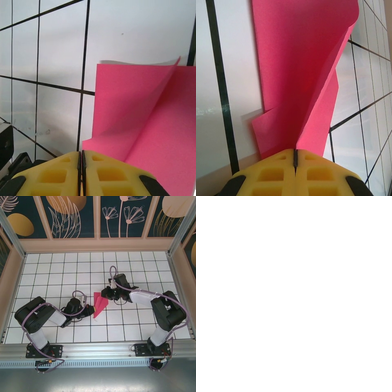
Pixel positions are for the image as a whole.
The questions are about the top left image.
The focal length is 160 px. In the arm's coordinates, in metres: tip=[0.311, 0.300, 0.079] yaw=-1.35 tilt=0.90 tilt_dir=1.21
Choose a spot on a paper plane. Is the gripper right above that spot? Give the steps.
Paper plane: pixel (152, 122)
Where the gripper would land: (136, 137)
Error right in the picture: about 0.012 m
Error up in the picture: about 0.014 m
Picture right, in the arm's axes = (cos(yaw), sin(yaw)) = (cos(-1.35), sin(-1.35)) = (0.219, -0.976)
Picture up, in the arm's axes = (-sin(yaw), cos(yaw)) = (0.976, 0.219)
Move = error right * picture right + error up * picture up = 0.012 * (0.219, -0.976) + 0.014 * (0.976, 0.219) = (0.016, -0.009) m
New position = tip + move = (0.311, 0.300) + (0.016, -0.009) = (0.327, 0.291) m
Distance to move = sqrt(0.016^2 + (-0.009)^2) = 0.018 m
Lined up (within 0.02 m)? 0.018 < 0.02, so yes
